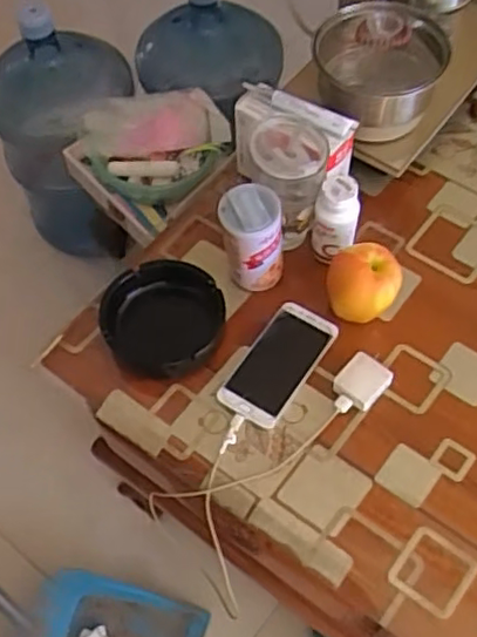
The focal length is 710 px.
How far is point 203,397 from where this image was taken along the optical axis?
770mm

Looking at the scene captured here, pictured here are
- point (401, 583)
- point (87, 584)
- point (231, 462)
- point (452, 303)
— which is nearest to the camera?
point (401, 583)

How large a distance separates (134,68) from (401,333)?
0.758 meters

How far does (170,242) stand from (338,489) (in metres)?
0.364

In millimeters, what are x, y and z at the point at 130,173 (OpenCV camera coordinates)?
(-160, -214, 1082)

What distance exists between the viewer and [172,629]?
3.474ft

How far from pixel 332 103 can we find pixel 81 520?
77.6 centimetres

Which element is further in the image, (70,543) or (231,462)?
(70,543)

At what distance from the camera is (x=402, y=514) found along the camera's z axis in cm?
69.4

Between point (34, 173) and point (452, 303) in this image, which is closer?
point (452, 303)

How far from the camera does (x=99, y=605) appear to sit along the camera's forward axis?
1.062m

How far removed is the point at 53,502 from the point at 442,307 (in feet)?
2.461

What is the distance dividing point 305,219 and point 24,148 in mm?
622

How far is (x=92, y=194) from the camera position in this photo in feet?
3.803

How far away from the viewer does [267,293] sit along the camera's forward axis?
2.747 feet

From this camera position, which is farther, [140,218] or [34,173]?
[34,173]

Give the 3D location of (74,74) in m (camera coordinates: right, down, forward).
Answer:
(-0.275, -0.407, 1.232)

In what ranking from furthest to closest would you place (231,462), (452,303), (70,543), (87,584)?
1. (70,543)
2. (87,584)
3. (452,303)
4. (231,462)

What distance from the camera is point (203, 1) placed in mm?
1161

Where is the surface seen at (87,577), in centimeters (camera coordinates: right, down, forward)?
(-22.4, 38.5, 103.8)

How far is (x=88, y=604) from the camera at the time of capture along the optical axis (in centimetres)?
105.8

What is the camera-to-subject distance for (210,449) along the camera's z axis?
29.01 inches

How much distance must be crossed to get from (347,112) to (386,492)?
1.407 ft
